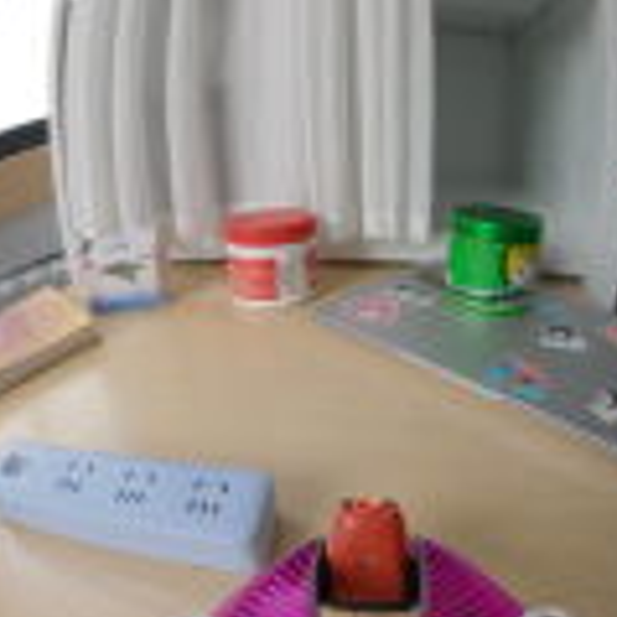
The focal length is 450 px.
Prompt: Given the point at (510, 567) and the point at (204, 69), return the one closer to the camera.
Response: point at (510, 567)

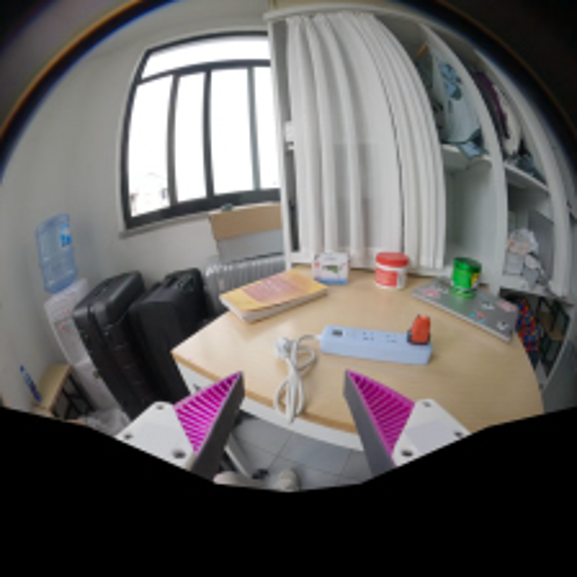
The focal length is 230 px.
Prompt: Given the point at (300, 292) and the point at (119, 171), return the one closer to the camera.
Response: point at (300, 292)

